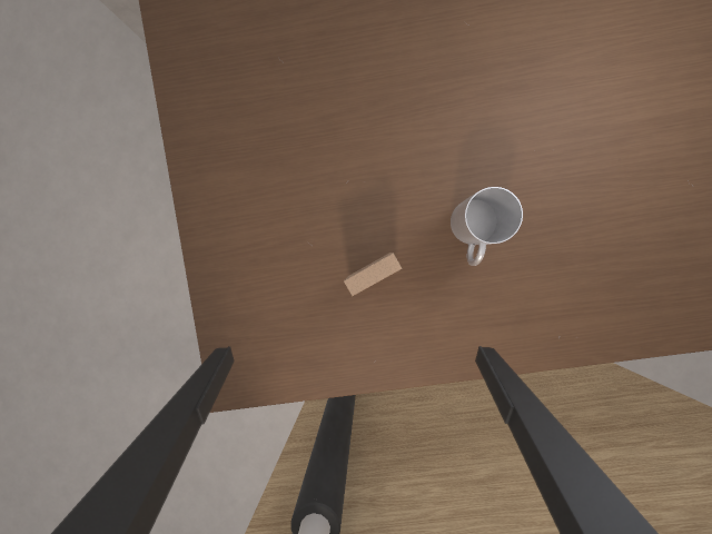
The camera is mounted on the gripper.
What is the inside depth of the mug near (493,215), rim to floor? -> About 3.2 inches
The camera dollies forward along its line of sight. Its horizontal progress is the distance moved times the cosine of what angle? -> About 86°
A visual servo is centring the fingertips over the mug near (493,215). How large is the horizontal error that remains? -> About 8.1 inches
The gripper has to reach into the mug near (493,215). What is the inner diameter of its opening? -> About 3.0 inches
